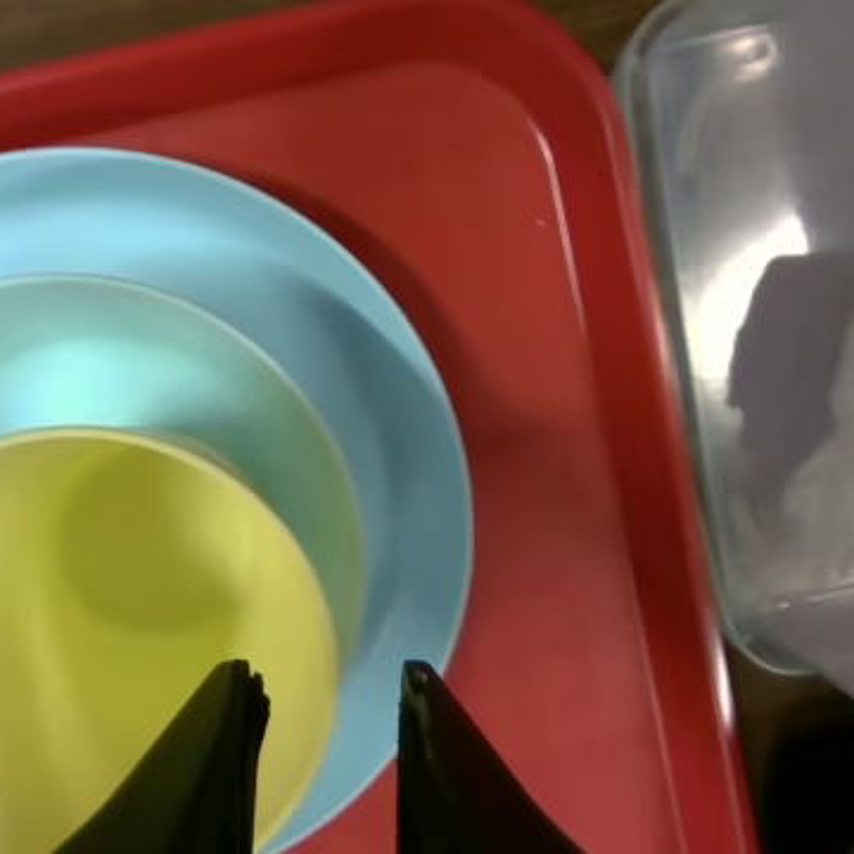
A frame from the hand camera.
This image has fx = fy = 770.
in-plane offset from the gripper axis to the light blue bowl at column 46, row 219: left 6.8cm / up 3.6cm
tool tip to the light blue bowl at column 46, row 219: 14.1cm
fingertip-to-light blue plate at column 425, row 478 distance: 10.6cm
